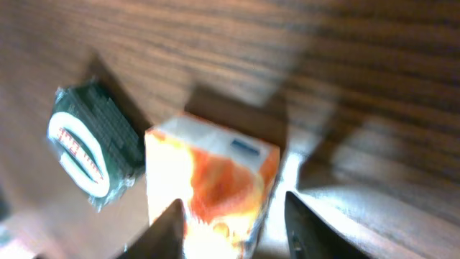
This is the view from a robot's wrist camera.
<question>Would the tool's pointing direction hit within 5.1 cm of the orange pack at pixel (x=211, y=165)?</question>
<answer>yes</answer>
